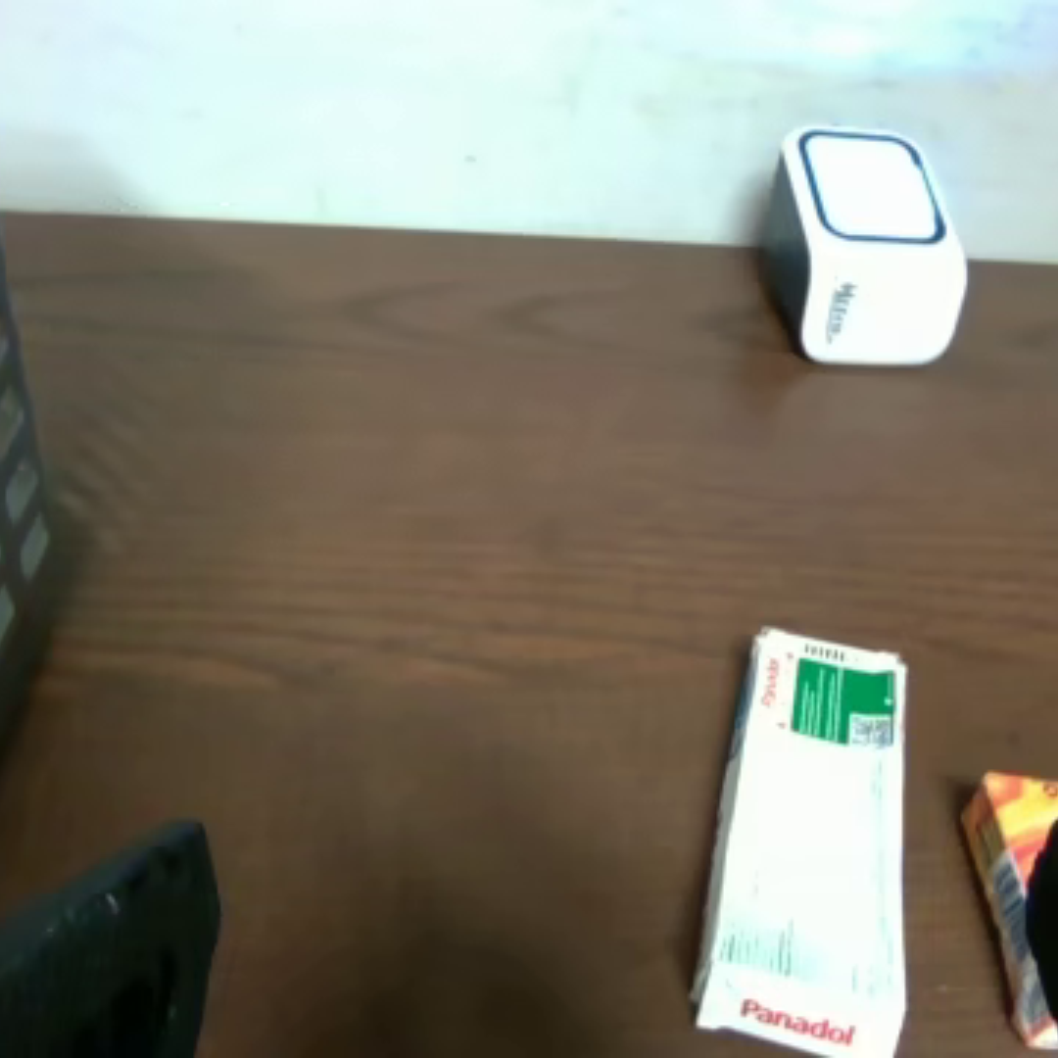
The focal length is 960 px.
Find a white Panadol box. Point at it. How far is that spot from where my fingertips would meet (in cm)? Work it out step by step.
Where the fingertips would meet: pixel (614, 869), depth ~ 9.5 cm
White Panadol box: pixel (806, 841), depth ~ 27.6 cm
Ahead = object depth - fingertip depth = 27.6 - 9.5 = 18.1 cm
Right of the fingertips ~ 5.4 cm
Down from the fingertips ~ 5.6 cm
Total distance = sqrt(ahead**2 + right**2 + down**2) = sqrt(18.1**2 + 5.4**2 + 5.6**2) = 19.7 cm
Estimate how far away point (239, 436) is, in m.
0.41
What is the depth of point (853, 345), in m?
0.51
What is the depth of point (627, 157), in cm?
57.0
